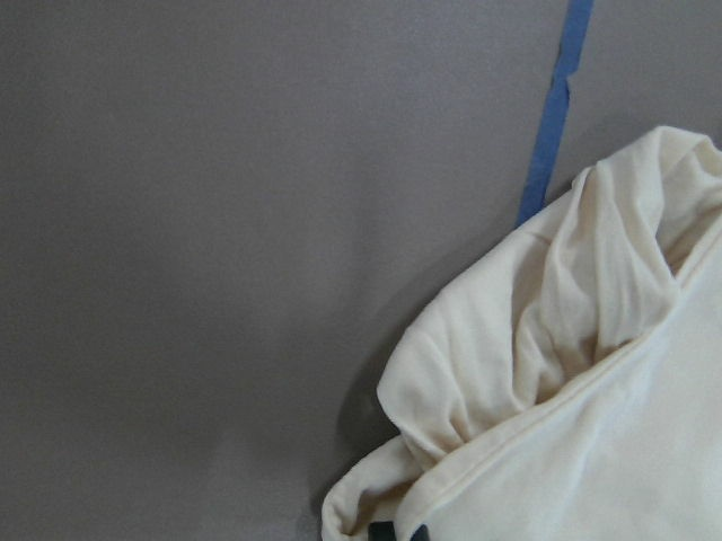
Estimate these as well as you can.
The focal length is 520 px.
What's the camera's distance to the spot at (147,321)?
14.3 cm

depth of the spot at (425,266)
16.6 cm

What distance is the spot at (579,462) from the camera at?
18.8 cm

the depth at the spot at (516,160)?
17.6 cm

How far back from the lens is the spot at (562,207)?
18.0 cm

